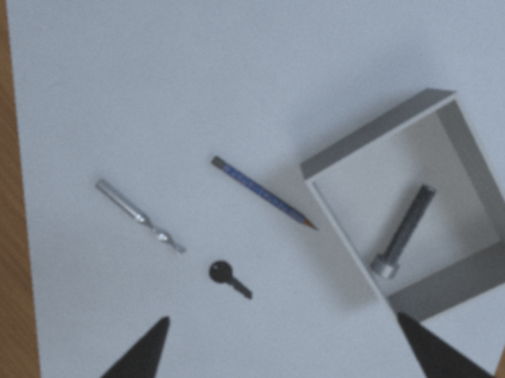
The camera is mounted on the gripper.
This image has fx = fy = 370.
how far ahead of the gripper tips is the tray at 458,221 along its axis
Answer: about 14 centimetres
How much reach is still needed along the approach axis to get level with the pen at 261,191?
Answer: about 15 centimetres
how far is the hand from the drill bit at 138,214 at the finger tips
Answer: about 18 centimetres
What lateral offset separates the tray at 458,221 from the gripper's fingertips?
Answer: right by 14 centimetres
